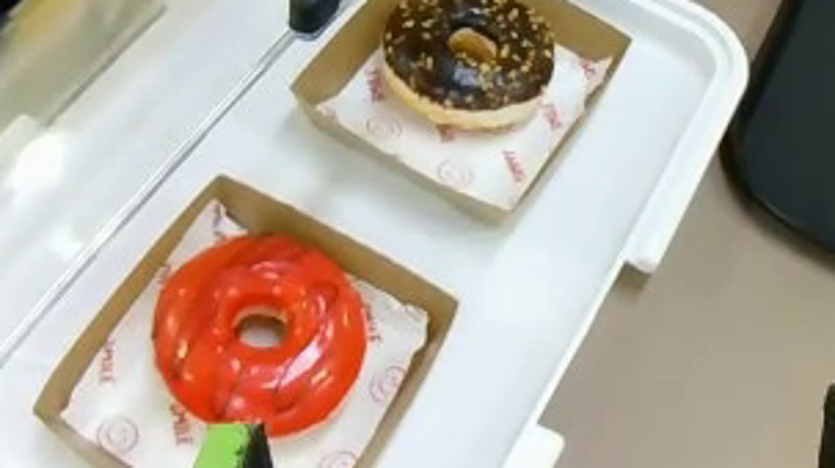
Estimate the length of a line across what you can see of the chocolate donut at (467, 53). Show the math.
Real size ≈ 8.8 cm
Edges: (384, 56), (552, 56)
Apparent size = 552 - 384 = 168 px
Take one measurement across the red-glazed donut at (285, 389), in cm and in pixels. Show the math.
Real size ≈ 9.1 cm
Edges: (155, 310), (362, 355)
Apparent size = √((362 - 155)² + (355 - 310)²) = 212 px
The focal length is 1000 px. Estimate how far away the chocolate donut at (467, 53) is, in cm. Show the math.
Distance from the camera = focal length · real size / apparent size = 1000 · 8.8 / 168 = 52.4 cm
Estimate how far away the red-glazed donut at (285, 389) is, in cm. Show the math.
Distance from the camera = focal length · real size / apparent size = 1000 · 9.1 / 212 = 42.9 cm
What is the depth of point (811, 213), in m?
0.533
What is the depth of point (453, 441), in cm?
42.4
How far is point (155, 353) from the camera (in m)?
0.402
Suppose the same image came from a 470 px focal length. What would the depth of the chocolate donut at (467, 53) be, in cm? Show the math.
Distance from the camera = focal length · real size / apparent size = 470 · 8.8 / 168 = 24.6 cm
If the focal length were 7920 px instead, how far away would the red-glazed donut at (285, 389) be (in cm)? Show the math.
Distance from the camera = focal length · real size / apparent size = 7920 · 9.1 / 212 = 340.0 cm
